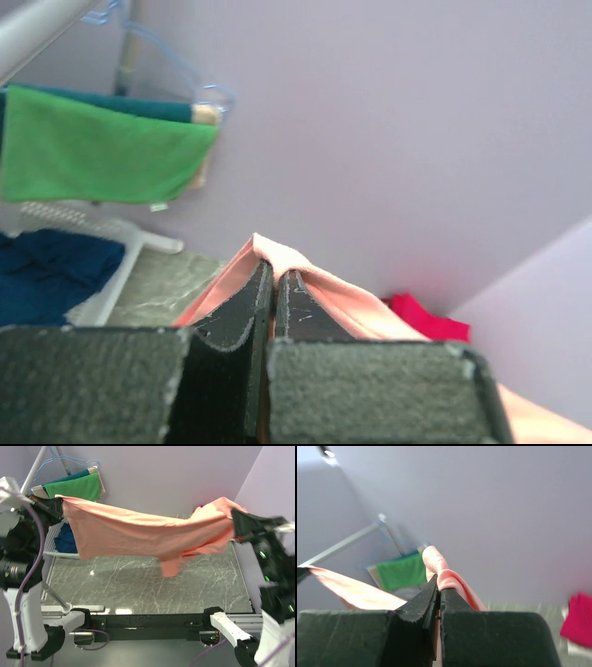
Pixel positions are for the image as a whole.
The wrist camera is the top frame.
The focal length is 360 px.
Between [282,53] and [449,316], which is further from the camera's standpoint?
[449,316]

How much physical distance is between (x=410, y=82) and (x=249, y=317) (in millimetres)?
621

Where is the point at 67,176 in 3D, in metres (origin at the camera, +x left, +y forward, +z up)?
(0.326, 0.513, 0.068)

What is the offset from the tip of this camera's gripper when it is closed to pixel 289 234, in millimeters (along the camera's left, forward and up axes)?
(7, 687, -6)

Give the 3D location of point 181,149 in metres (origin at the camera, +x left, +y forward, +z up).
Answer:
(0.182, 0.576, 0.118)

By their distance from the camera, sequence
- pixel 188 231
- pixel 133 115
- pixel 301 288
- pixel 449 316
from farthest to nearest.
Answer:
1. pixel 449 316
2. pixel 188 231
3. pixel 133 115
4. pixel 301 288

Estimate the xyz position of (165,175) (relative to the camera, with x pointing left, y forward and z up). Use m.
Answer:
(0.214, 0.600, 0.081)

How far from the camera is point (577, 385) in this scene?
2.511ft

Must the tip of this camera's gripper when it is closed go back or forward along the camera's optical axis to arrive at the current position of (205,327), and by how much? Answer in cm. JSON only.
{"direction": "back", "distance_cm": 6.9}

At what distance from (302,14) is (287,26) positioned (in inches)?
1.09

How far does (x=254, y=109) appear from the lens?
2.051ft

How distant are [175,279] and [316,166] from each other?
38.0 centimetres

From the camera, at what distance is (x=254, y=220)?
2.626 feet

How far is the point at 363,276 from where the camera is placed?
0.96 m

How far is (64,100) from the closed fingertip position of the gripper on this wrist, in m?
0.45

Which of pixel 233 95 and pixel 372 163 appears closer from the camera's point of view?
pixel 233 95

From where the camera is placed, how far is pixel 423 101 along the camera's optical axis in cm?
63.3

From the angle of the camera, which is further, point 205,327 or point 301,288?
point 301,288

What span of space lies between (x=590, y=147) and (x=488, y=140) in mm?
220

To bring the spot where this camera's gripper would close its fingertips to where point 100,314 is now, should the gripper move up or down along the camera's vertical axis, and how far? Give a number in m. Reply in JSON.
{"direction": "down", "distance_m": 0.121}

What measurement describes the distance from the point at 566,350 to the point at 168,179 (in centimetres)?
91.6

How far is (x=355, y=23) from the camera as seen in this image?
542mm

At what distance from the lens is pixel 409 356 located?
33 millimetres

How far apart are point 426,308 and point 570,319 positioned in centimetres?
35.9

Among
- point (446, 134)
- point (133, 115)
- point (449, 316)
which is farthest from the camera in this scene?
point (449, 316)

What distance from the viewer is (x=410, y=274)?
3.167 ft

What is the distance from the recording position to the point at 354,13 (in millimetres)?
532
